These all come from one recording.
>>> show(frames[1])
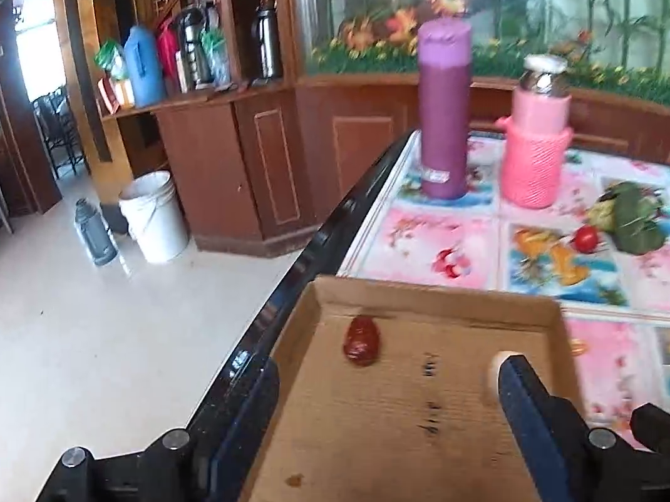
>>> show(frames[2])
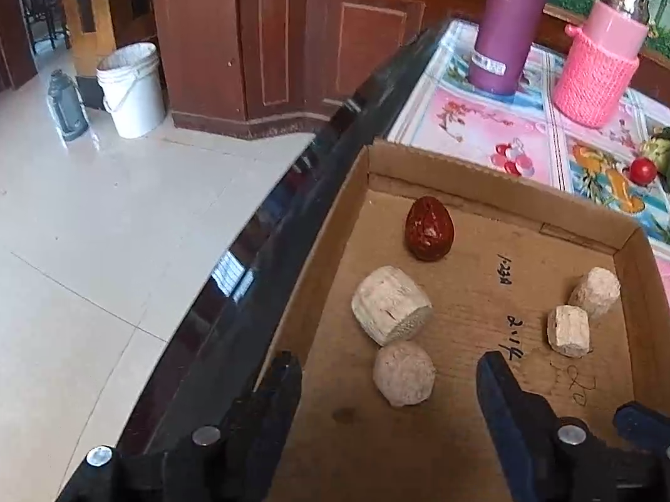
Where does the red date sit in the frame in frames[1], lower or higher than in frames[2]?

lower

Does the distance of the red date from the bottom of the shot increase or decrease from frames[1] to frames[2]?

increase

